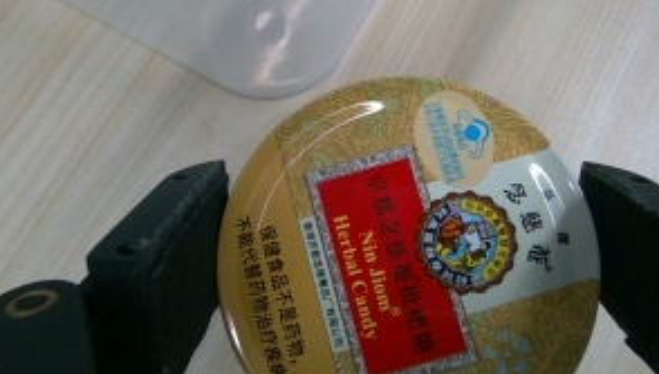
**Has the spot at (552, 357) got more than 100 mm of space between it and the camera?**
no

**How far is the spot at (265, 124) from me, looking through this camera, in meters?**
Approximately 0.168 m.

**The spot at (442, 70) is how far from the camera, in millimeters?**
Approximately 167 mm.

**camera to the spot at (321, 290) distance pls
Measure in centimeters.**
The depth is 8.2 cm.

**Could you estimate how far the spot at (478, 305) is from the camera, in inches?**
Around 3.2 in.

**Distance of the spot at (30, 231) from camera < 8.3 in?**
yes

